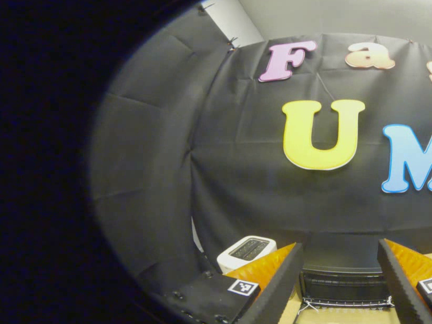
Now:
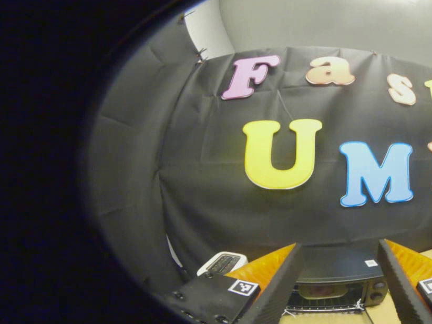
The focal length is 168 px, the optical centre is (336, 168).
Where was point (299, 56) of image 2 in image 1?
[335, 41]
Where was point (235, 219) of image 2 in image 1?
[268, 200]
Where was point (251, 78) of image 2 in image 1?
[288, 62]
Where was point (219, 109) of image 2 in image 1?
[256, 91]
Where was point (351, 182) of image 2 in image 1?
[394, 167]
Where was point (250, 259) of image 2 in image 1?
[275, 246]
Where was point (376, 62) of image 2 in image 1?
[414, 50]
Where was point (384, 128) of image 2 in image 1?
[427, 113]
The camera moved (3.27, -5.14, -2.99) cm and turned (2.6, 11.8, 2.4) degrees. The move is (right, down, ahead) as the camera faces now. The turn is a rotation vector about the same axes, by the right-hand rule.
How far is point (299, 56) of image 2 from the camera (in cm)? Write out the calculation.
Match in image 1: (335, 41)
Lens distortion: too large to triangulate
Estimated depth ≈ 72.8 cm
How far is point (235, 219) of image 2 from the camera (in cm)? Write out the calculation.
Match in image 1: (268, 200)
Lens distortion: too large to triangulate
Estimated depth ≈ 61.6 cm
